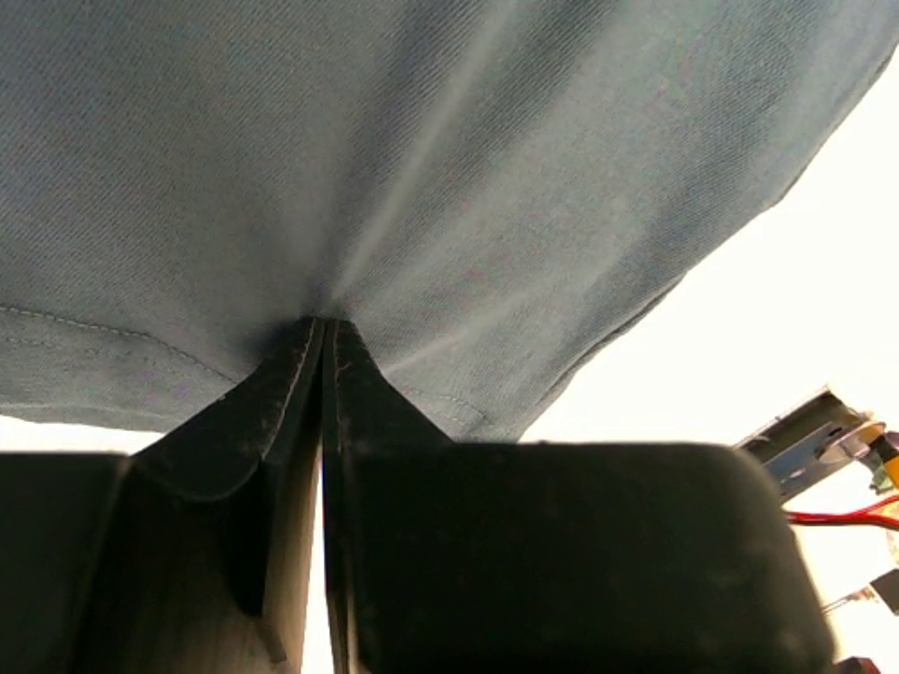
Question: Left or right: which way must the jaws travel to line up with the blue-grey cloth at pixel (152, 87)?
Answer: left

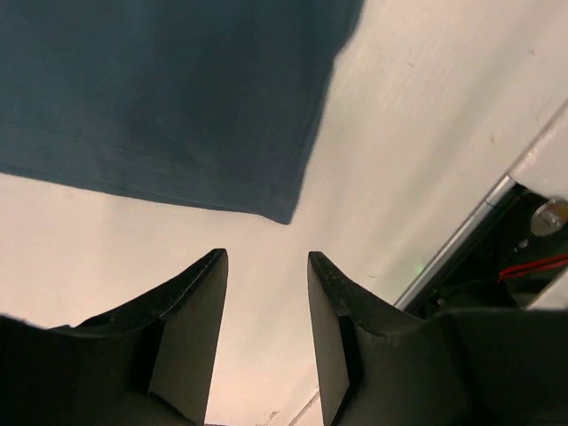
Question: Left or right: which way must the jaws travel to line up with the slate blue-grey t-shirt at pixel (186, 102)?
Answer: left

